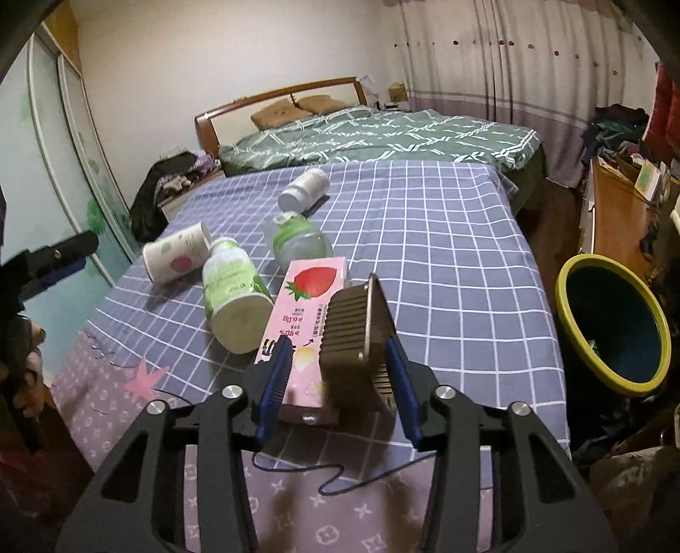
1. How far back from the lens is the brown ribbed tray at column 355, row 328? Roughly is fine. Reply in plain English.
Depth: 119 mm.
2. Tell me how far into the scene the pink strawberry carton at column 306, row 315 sits, measured from the camera. Roughly is fine. Reply in plain English.
It's roughly 169 mm from the lens.
3. Farther one, the surface at column 533, row 124 or the surface at column 365, row 309? Reply in plain English.
That would be the surface at column 533, row 124.
4. Depth-wise, which is further back, the surface at column 398, row 143 or the surface at column 464, row 79? Reply in plain English.
It's the surface at column 464, row 79.
5. Order the surface at column 466, row 384 and the surface at column 400, row 86 by distance to the camera: which is closest? Reply in plain English.
That's the surface at column 466, row 384.
6. The surface at column 126, row 199 — depth? Roughly is fine. Reply in plain English.
Looks like 1648 mm.
